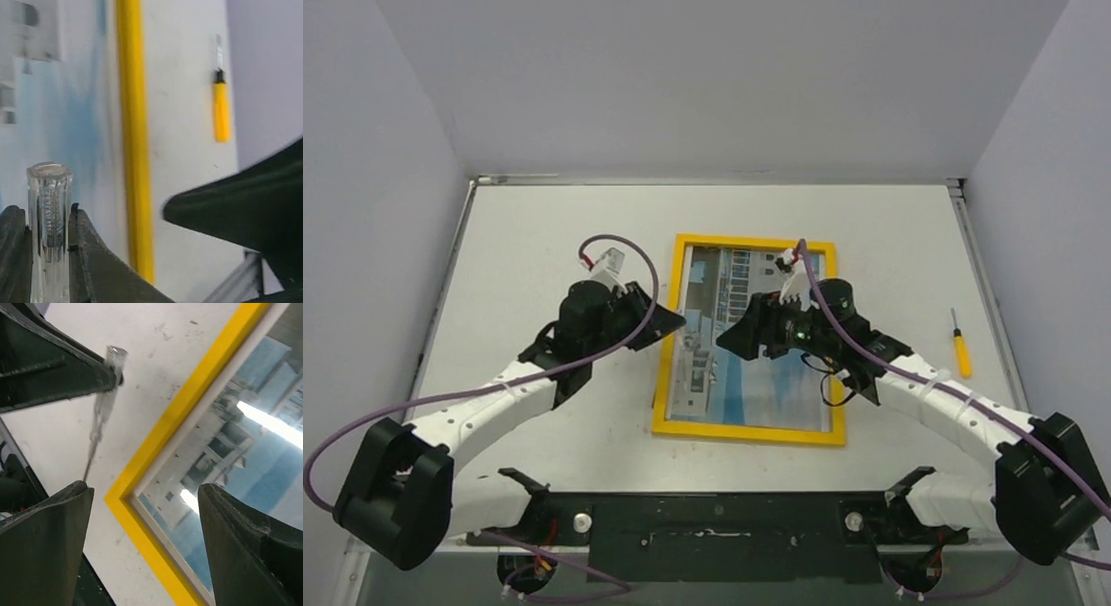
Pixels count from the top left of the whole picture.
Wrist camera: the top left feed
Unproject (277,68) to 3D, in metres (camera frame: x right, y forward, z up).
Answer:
(0.188, 0.747, 0.127)

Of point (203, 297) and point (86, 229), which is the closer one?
point (86, 229)

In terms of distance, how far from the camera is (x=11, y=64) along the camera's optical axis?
32.1cm

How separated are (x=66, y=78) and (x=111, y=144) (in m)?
0.09

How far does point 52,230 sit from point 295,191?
15.4 centimetres

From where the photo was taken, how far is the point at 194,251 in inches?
23.57

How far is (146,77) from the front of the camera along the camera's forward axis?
502mm

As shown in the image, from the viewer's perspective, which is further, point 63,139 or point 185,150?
point 185,150

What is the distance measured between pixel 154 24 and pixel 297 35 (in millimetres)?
297

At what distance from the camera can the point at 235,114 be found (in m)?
0.79

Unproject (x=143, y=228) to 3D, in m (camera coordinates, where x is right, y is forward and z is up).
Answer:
(-0.009, 0.454, -0.076)

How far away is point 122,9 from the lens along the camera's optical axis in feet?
1.48

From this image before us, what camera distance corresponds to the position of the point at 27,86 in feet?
1.10

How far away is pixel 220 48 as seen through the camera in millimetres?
686

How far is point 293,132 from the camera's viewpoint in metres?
0.75

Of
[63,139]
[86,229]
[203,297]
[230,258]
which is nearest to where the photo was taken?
[86,229]

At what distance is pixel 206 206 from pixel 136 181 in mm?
220
